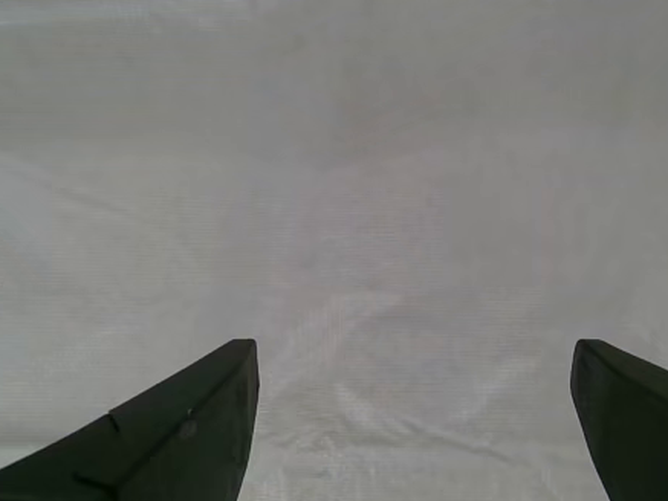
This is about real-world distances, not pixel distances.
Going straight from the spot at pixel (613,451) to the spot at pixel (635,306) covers 0.144 metres.
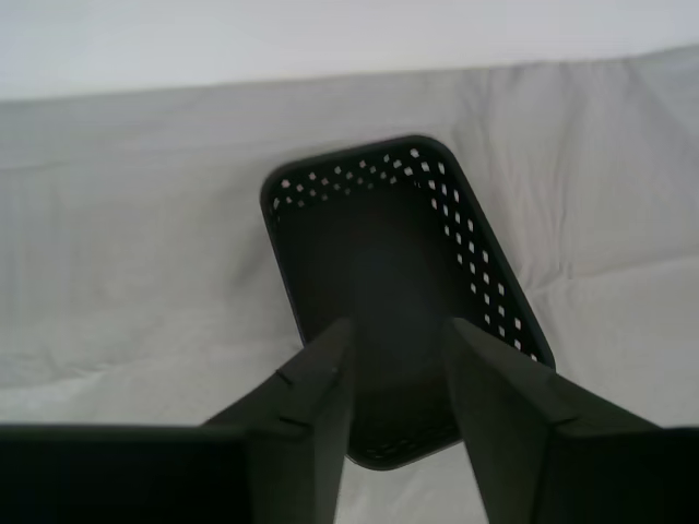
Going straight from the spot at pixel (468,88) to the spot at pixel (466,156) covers 0.077 metres.
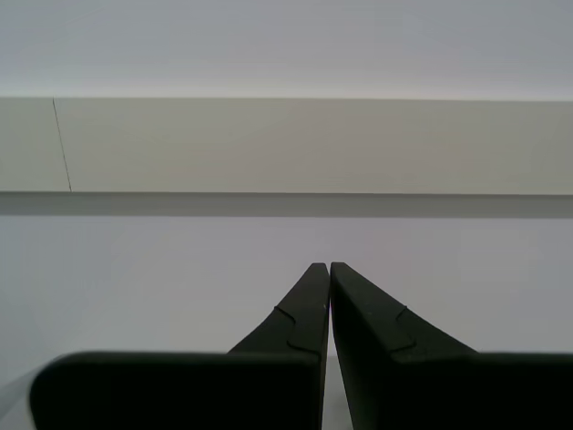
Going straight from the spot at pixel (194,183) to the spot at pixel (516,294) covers 0.462 metres.
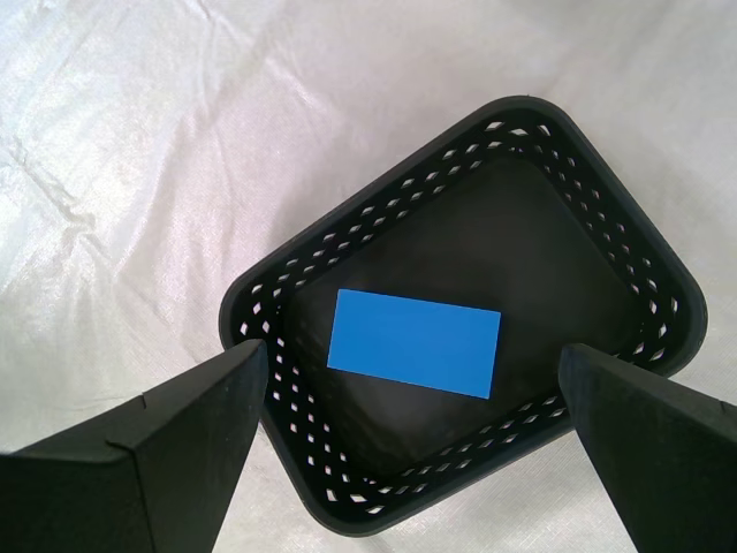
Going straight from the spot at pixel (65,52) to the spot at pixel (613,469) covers 0.450 metres.
